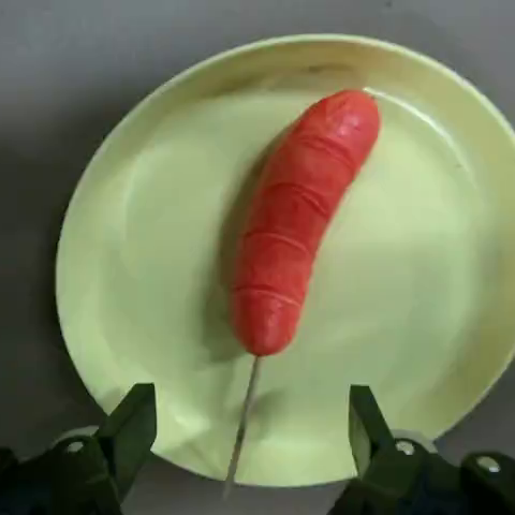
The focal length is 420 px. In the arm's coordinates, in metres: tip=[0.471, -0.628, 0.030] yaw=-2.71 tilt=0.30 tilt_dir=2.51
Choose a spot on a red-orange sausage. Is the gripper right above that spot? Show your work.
Red-orange sausage: pixel (311, 168)
Going straight down, the gripper lands at: (250, 363)
Offset right in the image ≈ 0.022 m
Offset up in the image ≈ 0.082 m
Image right, in the arm's axes = (cos(yaw), sin(yaw)) = (cos(-2.71), sin(-2.71)) = (-0.908, -0.418)
Image up, in the arm's axes = (-sin(yaw), cos(yaw)) = (0.418, -0.908)
Move = offset right * image right + offset up * image up = 0.022 * (-0.908, -0.418) + 0.082 * (0.418, -0.908) = (0.014, -0.084) m
Goal = tip + move = (0.471, -0.628) + (0.014, -0.084) = (0.485, -0.712) m
Length of the move = sqrt(0.014^2 + (-0.084)^2) = 0.085 m
Lined up (within 0.02 m)? 0.085 >= 0.02, so no
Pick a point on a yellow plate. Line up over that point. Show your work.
Yellow plate: pixel (426, 284)
Going straight down, the gripper lands at: (250, 363)
Offset right in the image ≈ 0.078 m
Offset up in the image ≈ 0.028 m
Image right, in the arm's axes = (cos(yaw), sin(yaw)) = (cos(-2.71), sin(-2.71)) = (-0.908, -0.418)
Image up, in the arm's axes = (-sin(yaw), cos(yaw)) = (0.418, -0.908)
Move = offset right * image right + offset up * image up = 0.078 * (-0.908, -0.418) + 0.028 * (0.418, -0.908) = (-0.059, -0.058) m
Goal = tip + move = (0.471, -0.628) + (-0.059, -0.058) = (0.412, -0.686) m
Length of the move = sqrt((-0.059)^2 + (-0.058)^2) = 0.083 m
Lined up already (within 0.02 m)? 0.083 >= 0.02, so no
